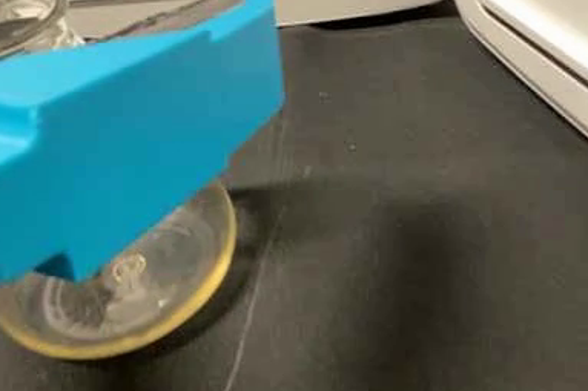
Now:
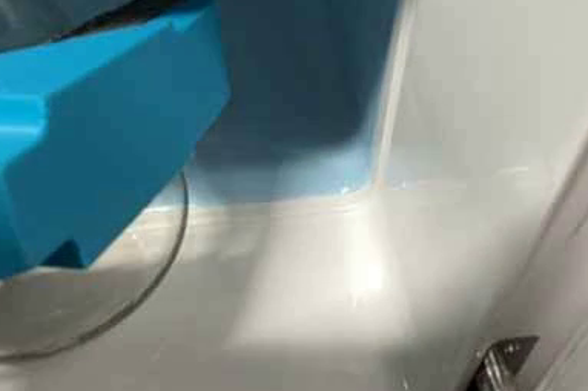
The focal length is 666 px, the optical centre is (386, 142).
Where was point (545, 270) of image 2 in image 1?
out of view
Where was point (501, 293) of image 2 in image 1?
out of view
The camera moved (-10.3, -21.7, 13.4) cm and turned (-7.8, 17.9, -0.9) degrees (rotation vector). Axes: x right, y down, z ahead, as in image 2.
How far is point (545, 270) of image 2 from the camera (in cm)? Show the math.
Same point in image 1: out of view, so can't triangulate
Depth ≈ 13.4 cm
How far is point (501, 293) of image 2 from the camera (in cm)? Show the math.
Same point in image 1: out of view, so can't triangulate
Depth ≈ 14.2 cm
